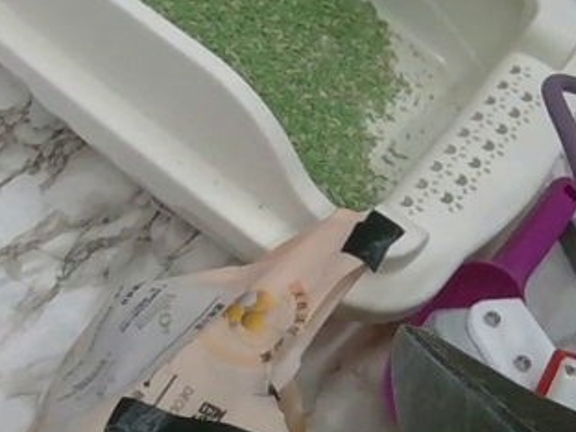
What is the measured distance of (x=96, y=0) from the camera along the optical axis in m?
0.402

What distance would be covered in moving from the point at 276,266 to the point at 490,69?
0.971ft

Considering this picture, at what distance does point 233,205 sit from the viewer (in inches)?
16.65

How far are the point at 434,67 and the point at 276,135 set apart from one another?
9.59 inches

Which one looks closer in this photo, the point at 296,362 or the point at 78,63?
the point at 296,362

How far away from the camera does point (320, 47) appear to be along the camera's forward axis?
1.924 ft

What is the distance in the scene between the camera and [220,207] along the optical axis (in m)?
0.420

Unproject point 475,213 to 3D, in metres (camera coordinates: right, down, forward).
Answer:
(0.101, -0.001, 0.457)

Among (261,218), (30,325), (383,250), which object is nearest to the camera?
(383,250)

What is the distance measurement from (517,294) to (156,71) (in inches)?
9.85

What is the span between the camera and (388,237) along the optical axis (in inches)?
13.84

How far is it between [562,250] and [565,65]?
0.408 ft

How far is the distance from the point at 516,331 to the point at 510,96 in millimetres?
243

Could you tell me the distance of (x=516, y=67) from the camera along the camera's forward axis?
0.520 metres

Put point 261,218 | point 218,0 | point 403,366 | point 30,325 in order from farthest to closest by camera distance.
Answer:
point 218,0 → point 30,325 → point 261,218 → point 403,366

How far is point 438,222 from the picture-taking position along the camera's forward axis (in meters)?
0.449

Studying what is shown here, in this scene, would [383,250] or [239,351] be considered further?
[383,250]

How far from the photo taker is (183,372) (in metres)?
0.308

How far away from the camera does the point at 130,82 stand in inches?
16.87

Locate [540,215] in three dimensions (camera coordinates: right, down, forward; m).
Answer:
(0.159, 0.000, 0.536)

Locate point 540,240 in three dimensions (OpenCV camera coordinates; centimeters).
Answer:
(15.5, 1.6, 52.1)

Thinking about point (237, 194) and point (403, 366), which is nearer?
point (403, 366)

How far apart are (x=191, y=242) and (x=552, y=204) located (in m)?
0.237
